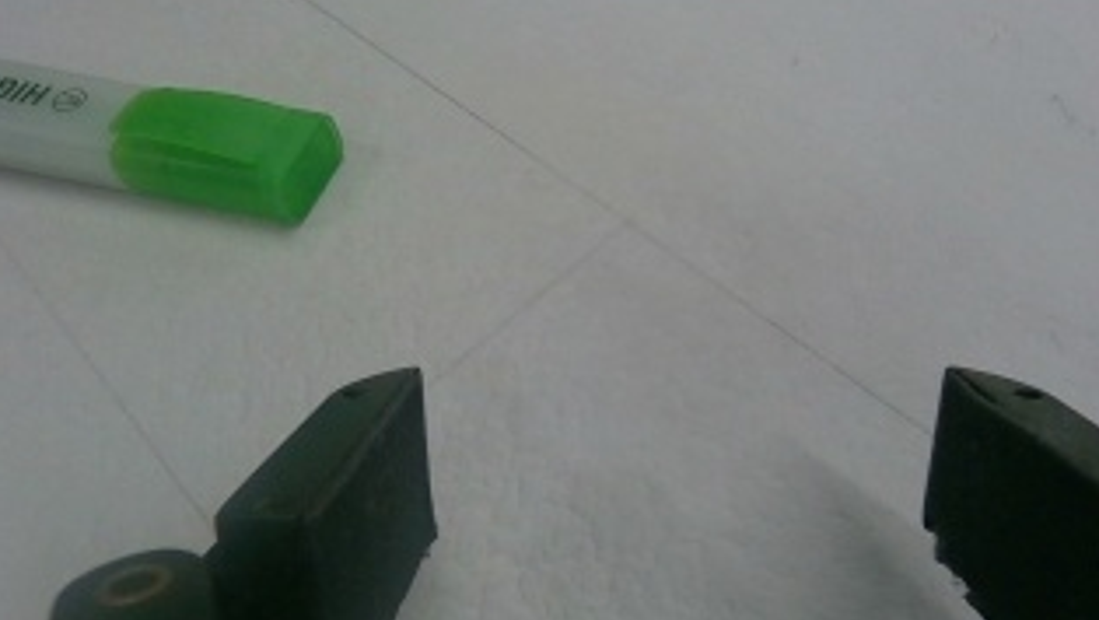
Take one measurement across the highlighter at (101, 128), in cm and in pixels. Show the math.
Actual size: about 2.3 cm
Opposite edges: (90, 184), (111, 81)
Size in the image = sqrt((111 - 90)^2 + (184 - 81)^2) = 105 px
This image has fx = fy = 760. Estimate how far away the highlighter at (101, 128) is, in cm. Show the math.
Depth = focal length * actual size / size in the image = 760 * 2.3 / 105 = 16.6 cm
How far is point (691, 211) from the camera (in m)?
0.15
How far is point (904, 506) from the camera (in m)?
0.12
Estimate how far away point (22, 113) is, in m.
0.16
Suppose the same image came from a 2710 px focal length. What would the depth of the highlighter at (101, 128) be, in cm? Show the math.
Depth = focal length * actual size / size in the image = 2710 * 2.3 / 105 = 59.4 cm
